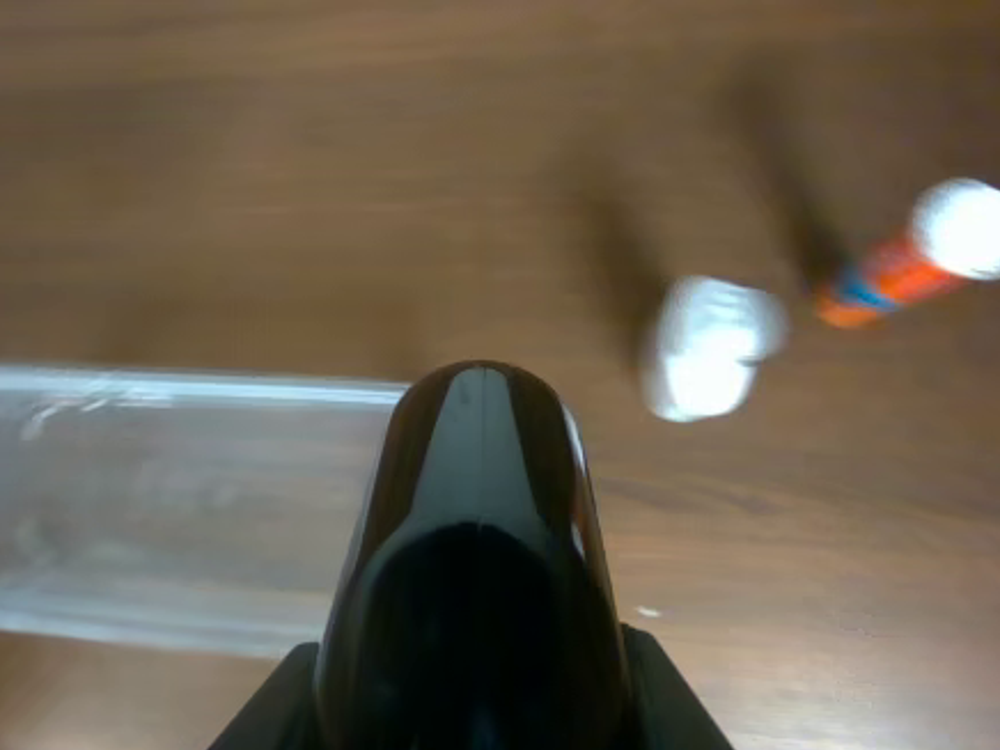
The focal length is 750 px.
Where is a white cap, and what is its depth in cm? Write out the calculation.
Location: (978, 228)
Opposite edges: (960, 273), (993, 190)
Apparent size = √((993 - 960)² + (273 - 190)²) = 89 px
Actual size ≈ 3.5 cm
Distance = focal length · actual size / apparent size = 750 · 3.5 / 89 = 29.5 cm
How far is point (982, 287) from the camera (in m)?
0.407
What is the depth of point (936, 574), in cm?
40.3
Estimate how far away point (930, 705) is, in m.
0.401
